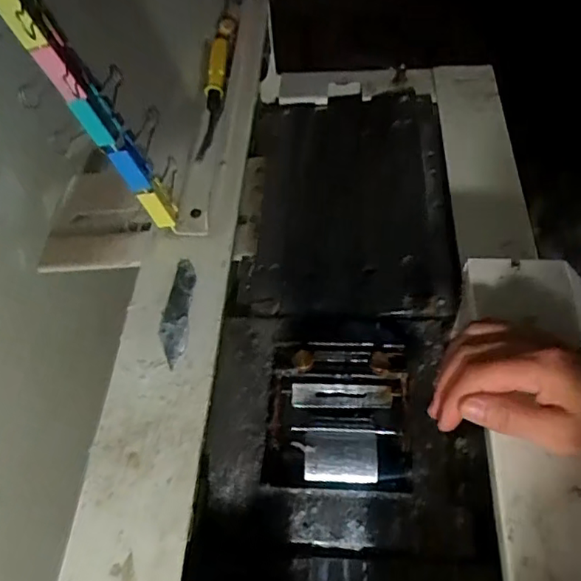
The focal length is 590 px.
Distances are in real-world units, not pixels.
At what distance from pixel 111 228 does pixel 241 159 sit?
210mm

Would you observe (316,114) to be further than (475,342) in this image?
Yes

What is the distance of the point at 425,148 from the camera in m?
0.680

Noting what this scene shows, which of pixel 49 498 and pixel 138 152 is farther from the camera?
pixel 49 498

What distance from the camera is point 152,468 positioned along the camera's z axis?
1.302 ft

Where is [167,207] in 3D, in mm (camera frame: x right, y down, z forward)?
(-104, -70, 492)

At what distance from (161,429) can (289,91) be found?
57.3cm

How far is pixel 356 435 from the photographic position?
0.496m

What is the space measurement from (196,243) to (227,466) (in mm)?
190

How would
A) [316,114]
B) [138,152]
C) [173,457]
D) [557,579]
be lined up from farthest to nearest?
[316,114]
[138,152]
[173,457]
[557,579]

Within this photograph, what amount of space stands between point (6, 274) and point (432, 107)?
58.2cm

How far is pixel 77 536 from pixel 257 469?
16.1 centimetres

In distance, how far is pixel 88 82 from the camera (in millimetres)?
409

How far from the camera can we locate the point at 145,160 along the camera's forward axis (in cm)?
46.7

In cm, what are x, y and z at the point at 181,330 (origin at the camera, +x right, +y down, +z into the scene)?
(-8.3, 3.1, 45.1)

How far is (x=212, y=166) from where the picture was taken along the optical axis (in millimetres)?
572

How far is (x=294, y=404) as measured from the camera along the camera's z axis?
53.0 centimetres

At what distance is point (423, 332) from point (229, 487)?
22.4 cm

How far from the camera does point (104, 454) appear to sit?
1.308 ft

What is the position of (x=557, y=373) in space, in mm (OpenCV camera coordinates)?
(155, 48, 342)

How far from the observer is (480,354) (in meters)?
0.366

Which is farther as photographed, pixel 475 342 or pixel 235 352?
pixel 235 352

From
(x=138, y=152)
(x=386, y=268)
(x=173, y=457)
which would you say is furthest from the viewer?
(x=386, y=268)
